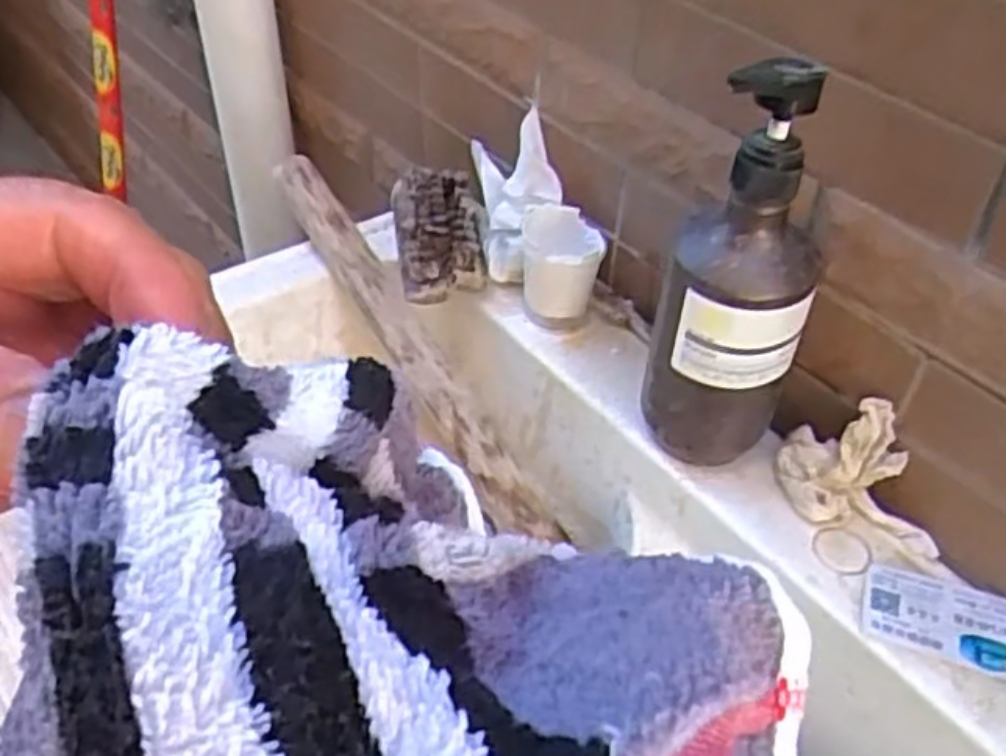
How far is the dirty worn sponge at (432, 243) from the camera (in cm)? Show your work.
Edge pixels: (417, 166), (437, 302)
Real size: about 10.8 cm
Size in the image = sqrt((437 - 417)^2 + (302 - 166)^2) = 137 px
Focal length: about 960 px
Depth = focal length * real size / size in the image = 960 * 10.8 / 137 = 75.7 cm
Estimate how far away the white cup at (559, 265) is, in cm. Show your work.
Edge pixels: (564, 205), (564, 326)
Real size: about 8.9 cm
Size in the image = 326 - 205 = 121 px
Depth = focal length * real size / size in the image = 960 * 8.9 / 121 = 70.6 cm
